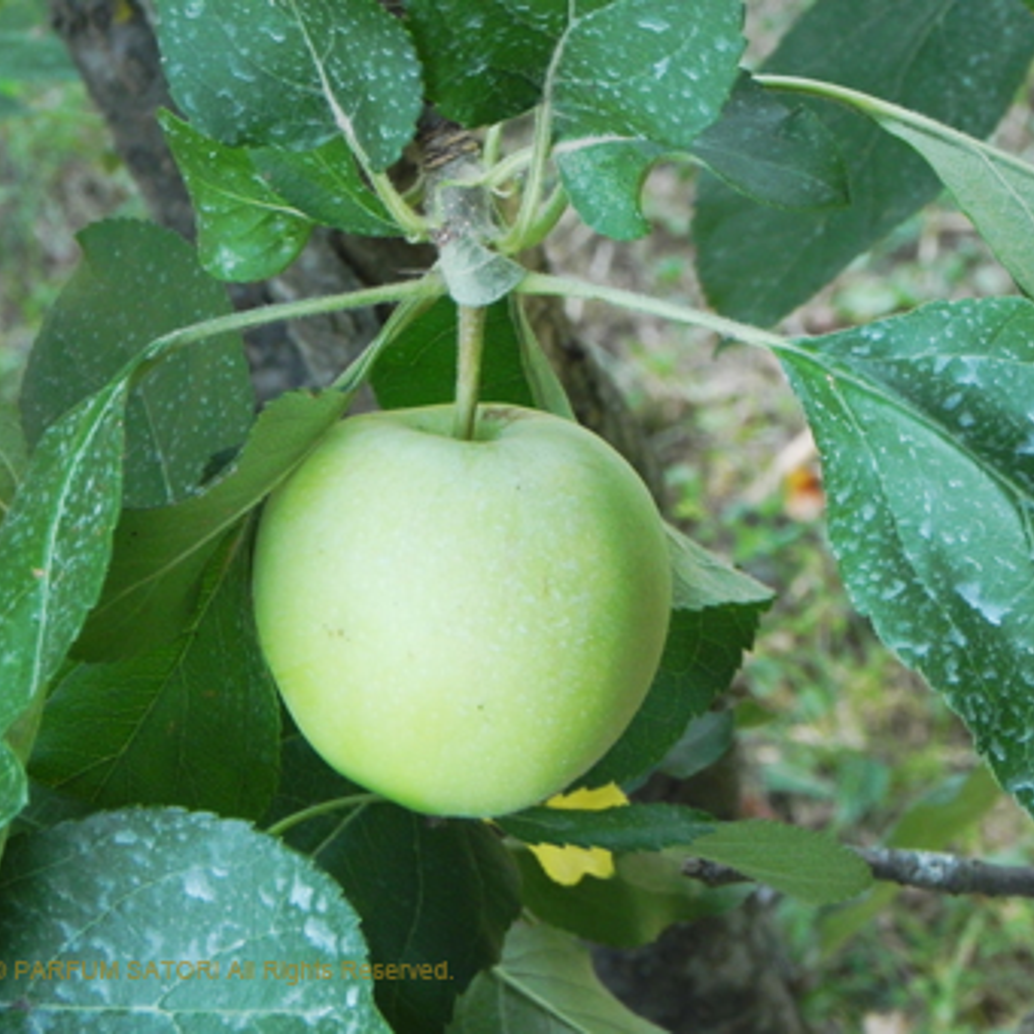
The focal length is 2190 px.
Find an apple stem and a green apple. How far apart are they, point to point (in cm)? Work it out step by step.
Apple stem: pixel (469, 369), depth: about 37.3 cm
Green apple: pixel (463, 603), depth: about 34.4 cm
Difference in the image plane: about 3.9 cm
Depth difference = 37.3 - 34.4 = 2.9 cm
Straight-line distance = sqrt(difference in the image plane^2 + depth difference^2) = sqrt(3.9^2 + 2.9^2) = 4.9 cm
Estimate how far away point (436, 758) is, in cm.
35.5
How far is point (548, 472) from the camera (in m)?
0.355
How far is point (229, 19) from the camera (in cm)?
35.8
